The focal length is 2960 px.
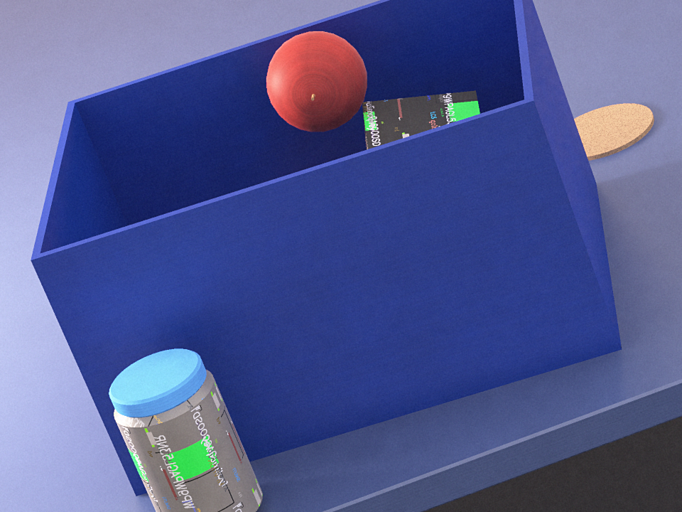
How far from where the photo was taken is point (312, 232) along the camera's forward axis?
223.2 centimetres

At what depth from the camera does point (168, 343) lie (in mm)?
2276

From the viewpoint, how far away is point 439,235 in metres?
2.23

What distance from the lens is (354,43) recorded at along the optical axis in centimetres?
248.0

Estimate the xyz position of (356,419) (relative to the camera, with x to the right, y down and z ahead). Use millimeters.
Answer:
(12, 127, 2304)

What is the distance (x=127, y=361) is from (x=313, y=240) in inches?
7.01

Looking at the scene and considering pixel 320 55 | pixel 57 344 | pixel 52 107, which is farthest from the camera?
pixel 52 107

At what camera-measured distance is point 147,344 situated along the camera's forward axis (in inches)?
89.64

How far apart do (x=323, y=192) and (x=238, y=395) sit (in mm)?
186

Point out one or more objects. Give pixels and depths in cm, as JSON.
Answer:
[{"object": "coaster", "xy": [613, 128], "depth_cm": 261.8}]

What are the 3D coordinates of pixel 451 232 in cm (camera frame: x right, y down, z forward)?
(8.3, -1.8, 223.1)

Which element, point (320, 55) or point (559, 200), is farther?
point (320, 55)

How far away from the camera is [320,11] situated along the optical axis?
3133 millimetres

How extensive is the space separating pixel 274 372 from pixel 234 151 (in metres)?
0.30

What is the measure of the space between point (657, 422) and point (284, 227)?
31.5 centimetres

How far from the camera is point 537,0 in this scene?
295.1cm

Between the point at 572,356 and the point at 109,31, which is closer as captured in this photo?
the point at 572,356

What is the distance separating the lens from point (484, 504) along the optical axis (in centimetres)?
351.2
